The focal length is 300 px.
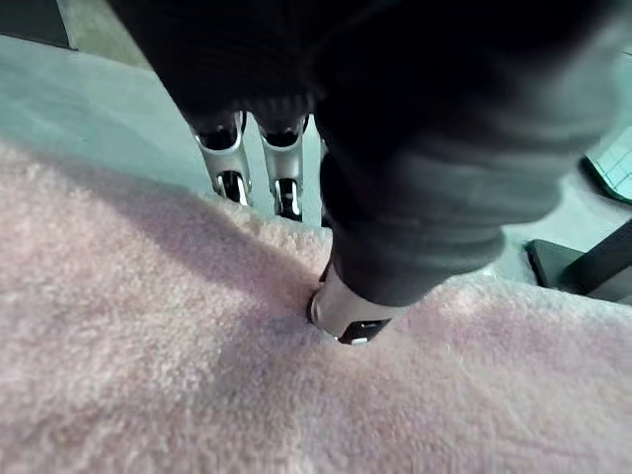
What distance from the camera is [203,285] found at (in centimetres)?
11.0

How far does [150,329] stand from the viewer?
10.3 centimetres

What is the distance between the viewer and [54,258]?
0.109 meters

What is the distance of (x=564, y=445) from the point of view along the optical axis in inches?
4.43

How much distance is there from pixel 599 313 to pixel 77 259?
0.745ft

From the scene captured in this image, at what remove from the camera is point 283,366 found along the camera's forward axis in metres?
0.103

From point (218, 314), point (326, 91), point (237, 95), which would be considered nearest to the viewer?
point (326, 91)

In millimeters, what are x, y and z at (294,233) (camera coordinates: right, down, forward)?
(-13, -6, 124)

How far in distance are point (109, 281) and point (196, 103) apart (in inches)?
2.80

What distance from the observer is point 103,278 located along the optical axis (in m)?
0.109

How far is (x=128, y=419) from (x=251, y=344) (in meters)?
0.040

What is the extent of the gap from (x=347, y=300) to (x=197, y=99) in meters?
0.075

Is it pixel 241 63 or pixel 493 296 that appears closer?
pixel 241 63

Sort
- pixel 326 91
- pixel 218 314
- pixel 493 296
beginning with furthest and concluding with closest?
pixel 493 296, pixel 218 314, pixel 326 91

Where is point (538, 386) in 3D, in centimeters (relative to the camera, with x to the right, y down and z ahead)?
(8.9, 5.8, 12.4)

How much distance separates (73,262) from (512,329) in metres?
0.178

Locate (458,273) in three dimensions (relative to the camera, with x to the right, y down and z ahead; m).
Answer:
(0.034, 0.007, 0.075)

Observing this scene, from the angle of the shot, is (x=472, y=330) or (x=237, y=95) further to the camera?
(x=472, y=330)

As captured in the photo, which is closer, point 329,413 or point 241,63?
point 241,63

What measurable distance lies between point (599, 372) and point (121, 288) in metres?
0.199

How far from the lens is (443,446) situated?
0.325 feet

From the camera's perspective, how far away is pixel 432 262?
0.230ft

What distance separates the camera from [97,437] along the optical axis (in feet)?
0.269
